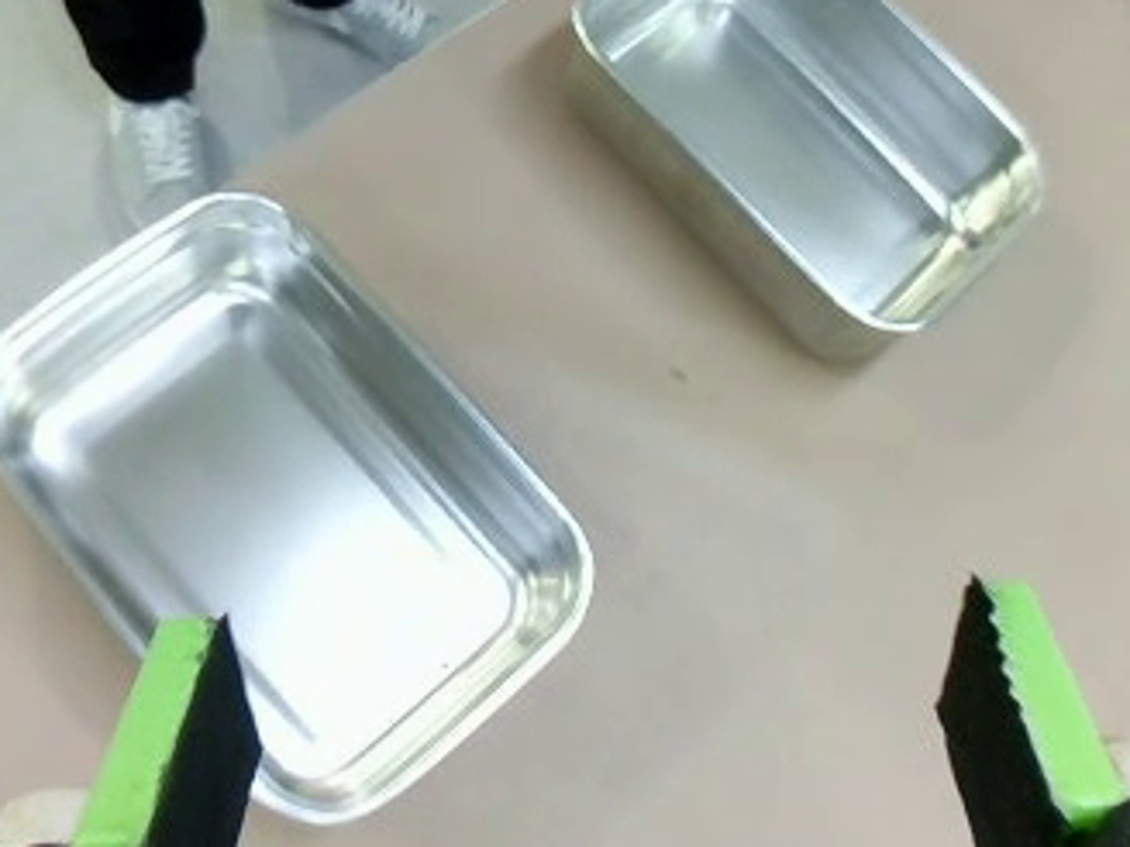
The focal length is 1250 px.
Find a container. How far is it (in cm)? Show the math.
Location: (222, 435)
Edges: (122, 629), (435, 370)
Apparent span = √((435 − 122)² + (629 − 370)²) = 406 px
True span ≈ 13.3 cm
Distance from the camera = focal length × true span / apparent span = 1250 × 13.3 / 406 = 40.9 cm
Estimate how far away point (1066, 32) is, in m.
0.591
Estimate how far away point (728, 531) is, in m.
0.452
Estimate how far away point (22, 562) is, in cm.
40.0
